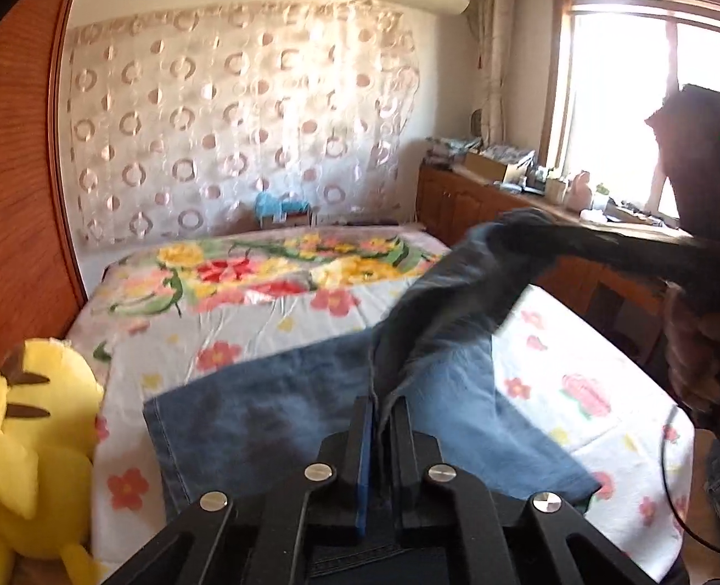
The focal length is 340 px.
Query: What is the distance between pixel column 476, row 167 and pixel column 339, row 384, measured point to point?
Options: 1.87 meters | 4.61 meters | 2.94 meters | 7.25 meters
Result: 1.87 meters
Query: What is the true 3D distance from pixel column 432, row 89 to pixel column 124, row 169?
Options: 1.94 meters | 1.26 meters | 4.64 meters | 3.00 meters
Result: 1.94 meters
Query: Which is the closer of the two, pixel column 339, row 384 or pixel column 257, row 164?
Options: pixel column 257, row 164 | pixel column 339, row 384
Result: pixel column 339, row 384
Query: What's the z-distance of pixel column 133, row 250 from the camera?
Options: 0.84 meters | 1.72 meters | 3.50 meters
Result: 1.72 meters
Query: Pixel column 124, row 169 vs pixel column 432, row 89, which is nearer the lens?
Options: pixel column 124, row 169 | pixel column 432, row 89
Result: pixel column 124, row 169
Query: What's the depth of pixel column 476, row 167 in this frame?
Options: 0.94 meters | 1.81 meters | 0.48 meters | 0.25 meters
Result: 1.81 meters
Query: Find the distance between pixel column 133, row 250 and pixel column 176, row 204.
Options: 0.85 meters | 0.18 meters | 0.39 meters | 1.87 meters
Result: 0.39 meters
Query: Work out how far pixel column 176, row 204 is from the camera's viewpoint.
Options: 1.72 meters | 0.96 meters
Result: 1.72 meters
